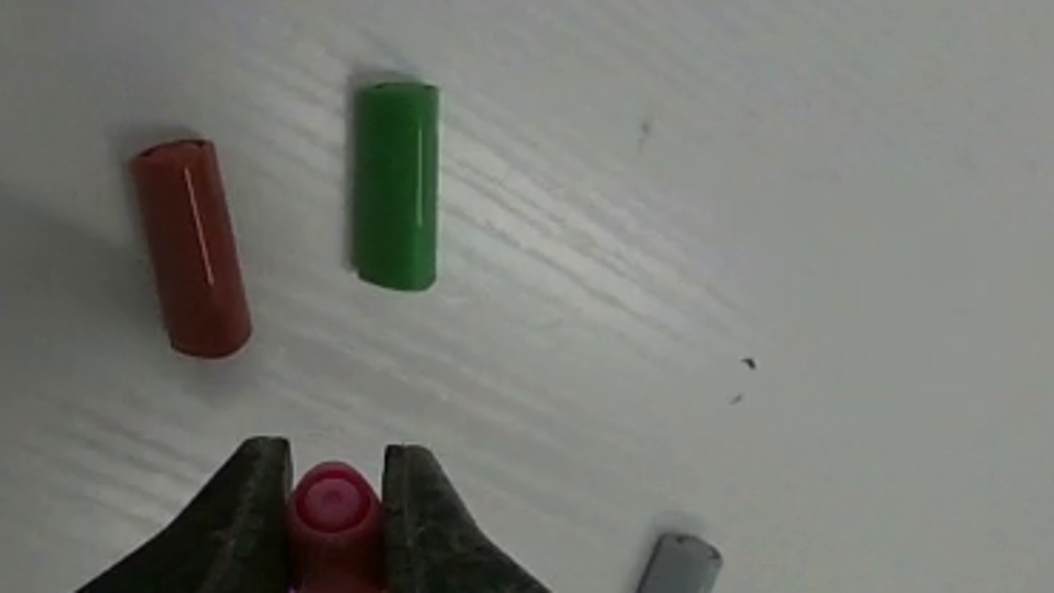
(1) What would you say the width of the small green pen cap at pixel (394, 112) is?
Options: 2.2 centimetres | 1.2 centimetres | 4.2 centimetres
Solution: 1.2 centimetres
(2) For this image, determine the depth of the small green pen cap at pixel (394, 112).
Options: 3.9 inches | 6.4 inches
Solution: 6.4 inches
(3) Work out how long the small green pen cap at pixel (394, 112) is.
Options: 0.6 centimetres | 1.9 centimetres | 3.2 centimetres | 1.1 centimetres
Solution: 3.2 centimetres
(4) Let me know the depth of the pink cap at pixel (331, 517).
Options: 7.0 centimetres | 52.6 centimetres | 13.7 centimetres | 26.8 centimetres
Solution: 13.7 centimetres
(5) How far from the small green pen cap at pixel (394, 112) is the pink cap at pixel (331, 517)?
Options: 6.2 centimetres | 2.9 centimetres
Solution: 6.2 centimetres
